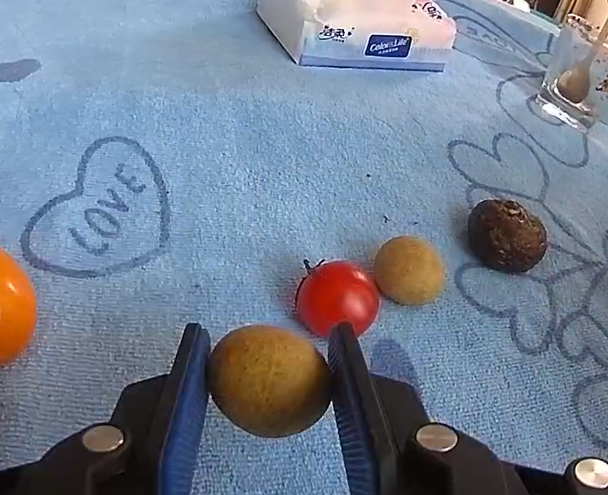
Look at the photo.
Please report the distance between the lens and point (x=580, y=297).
around 224 millimetres

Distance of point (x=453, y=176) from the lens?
around 269 millimetres

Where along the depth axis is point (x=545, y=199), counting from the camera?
around 274 millimetres

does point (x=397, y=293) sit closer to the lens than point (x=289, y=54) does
yep

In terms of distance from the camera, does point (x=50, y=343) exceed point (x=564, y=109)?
nope

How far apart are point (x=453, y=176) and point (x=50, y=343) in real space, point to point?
around 209 millimetres

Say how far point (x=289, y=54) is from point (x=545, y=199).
around 186 millimetres

